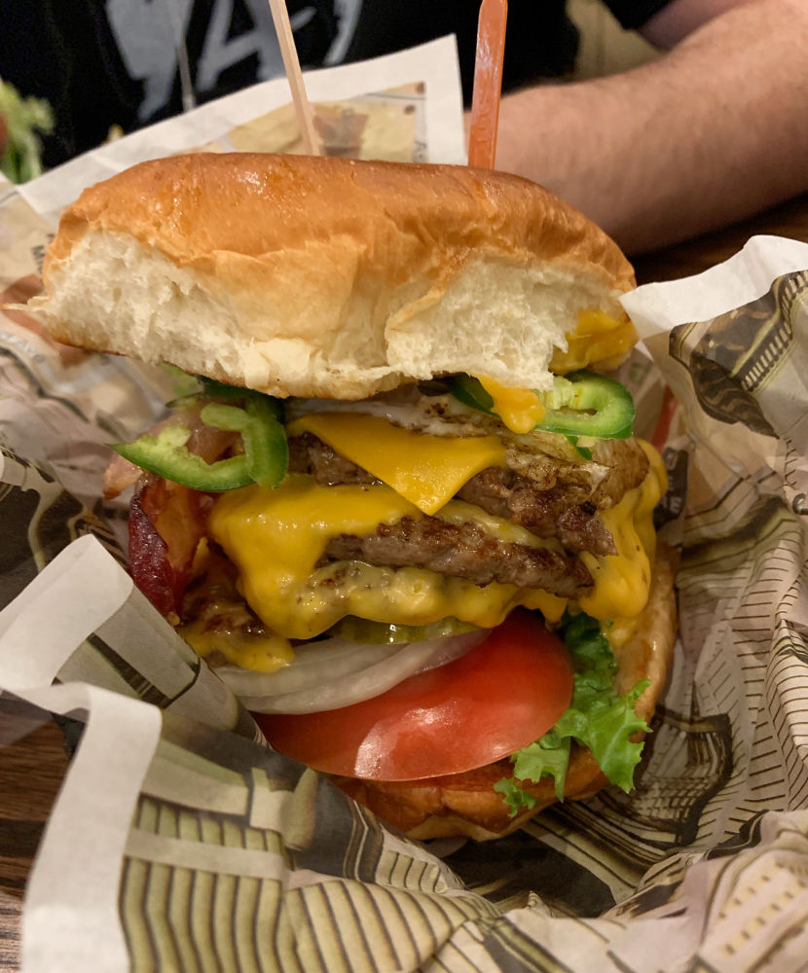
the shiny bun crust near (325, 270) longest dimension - 10.1 cm.
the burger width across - 10.8 cm.
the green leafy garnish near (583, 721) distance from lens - 22.1 cm.
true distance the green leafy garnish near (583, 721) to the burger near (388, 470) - 6.6 cm.
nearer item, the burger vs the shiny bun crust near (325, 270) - The shiny bun crust.
